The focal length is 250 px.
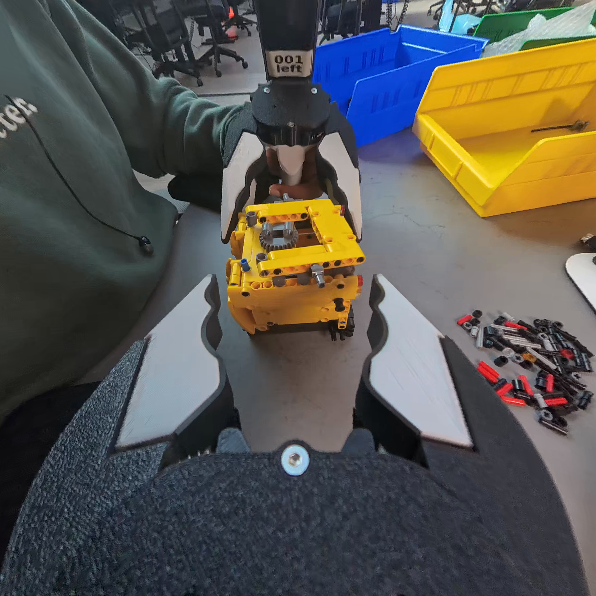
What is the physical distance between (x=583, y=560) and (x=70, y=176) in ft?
1.539

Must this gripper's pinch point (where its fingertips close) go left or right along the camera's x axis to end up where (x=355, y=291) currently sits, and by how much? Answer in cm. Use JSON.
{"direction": "right", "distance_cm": 4.1}

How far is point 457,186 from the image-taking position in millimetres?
353

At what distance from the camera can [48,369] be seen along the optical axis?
218 mm

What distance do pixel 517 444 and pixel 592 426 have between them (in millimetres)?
225

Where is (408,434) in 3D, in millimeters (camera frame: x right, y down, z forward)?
(27, 34, 62)

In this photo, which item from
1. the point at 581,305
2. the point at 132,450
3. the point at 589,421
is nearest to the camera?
the point at 132,450

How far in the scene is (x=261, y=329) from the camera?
0.751ft

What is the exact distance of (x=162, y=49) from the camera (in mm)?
2690

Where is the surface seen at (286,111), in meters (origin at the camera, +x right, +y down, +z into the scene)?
(-0.010, -0.168, 0.225)

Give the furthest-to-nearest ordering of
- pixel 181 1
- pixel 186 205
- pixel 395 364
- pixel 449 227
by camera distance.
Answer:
pixel 181 1 → pixel 186 205 → pixel 449 227 → pixel 395 364

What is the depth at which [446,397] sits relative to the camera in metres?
0.068

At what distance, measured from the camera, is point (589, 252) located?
281mm

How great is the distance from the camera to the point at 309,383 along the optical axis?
8.85 inches

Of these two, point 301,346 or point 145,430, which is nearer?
point 145,430

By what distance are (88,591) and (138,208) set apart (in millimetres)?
360

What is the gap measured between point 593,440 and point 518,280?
0.495 feet

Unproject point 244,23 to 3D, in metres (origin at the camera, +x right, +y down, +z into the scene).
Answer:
(-0.853, -4.351, 3.958)

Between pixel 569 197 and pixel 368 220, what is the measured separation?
0.251 meters

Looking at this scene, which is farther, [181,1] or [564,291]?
[181,1]

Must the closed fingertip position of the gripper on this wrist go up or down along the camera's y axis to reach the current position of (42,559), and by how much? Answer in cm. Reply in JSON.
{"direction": "down", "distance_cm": 5.8}

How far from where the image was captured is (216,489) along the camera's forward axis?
47 mm

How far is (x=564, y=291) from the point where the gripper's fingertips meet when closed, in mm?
293

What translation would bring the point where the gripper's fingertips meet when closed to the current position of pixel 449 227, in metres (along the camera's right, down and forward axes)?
(0.196, -0.076, 0.170)

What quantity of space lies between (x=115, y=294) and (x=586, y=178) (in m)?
0.534

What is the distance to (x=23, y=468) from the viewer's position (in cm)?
18.6

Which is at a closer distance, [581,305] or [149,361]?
[149,361]
